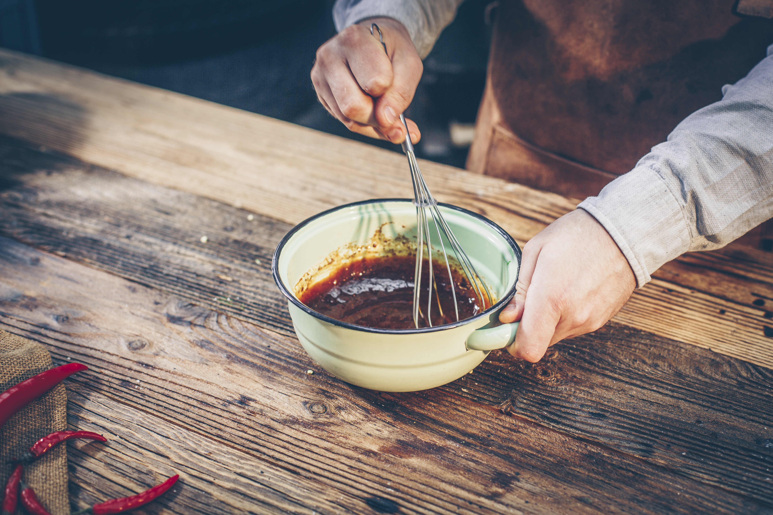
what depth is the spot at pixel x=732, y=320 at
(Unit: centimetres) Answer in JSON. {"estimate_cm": 51.2}
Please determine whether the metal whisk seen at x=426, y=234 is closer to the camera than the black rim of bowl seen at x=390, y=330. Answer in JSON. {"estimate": false}
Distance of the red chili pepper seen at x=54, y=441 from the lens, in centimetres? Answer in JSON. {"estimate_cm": 38.1}
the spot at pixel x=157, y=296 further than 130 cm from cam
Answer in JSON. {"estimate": false}
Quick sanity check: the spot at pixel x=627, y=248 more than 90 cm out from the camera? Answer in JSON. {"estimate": false}
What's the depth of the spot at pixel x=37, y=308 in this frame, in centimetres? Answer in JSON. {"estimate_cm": 50.1}
